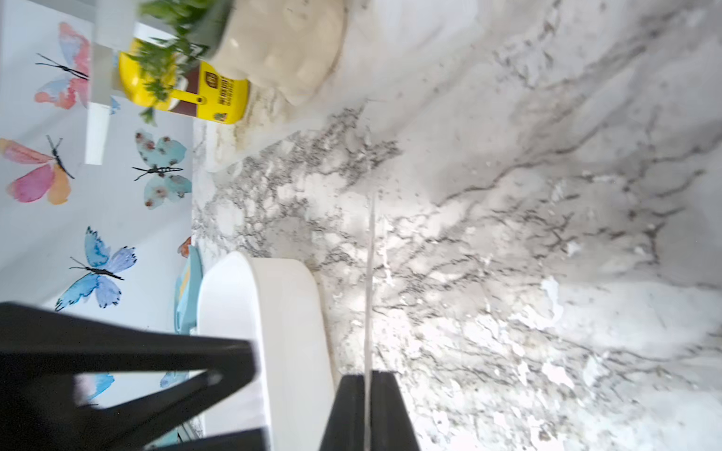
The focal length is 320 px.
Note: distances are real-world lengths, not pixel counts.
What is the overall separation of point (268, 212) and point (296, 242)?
0.072 meters

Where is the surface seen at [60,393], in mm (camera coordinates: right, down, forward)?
(-83, 43, 88)

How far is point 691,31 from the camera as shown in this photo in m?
0.113

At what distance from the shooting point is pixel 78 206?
1.853ft

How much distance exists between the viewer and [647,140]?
0.401 feet

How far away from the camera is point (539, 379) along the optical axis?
0.151 m

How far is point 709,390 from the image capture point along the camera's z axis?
0.111 metres

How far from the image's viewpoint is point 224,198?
48.3cm

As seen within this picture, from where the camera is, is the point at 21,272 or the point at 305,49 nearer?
the point at 305,49

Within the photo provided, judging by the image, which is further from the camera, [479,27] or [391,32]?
[391,32]

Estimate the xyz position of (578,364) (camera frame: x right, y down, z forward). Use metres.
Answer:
(0.094, 0.056, 0.139)

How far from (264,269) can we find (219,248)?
0.917ft

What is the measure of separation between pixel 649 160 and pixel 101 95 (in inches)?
16.07

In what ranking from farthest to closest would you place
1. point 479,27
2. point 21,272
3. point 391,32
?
point 21,272 → point 391,32 → point 479,27

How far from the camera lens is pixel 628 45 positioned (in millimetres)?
126

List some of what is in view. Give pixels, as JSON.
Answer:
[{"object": "thin transparent ruler", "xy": [369, 277]}]

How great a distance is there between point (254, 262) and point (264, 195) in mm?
137

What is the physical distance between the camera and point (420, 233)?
0.668 feet
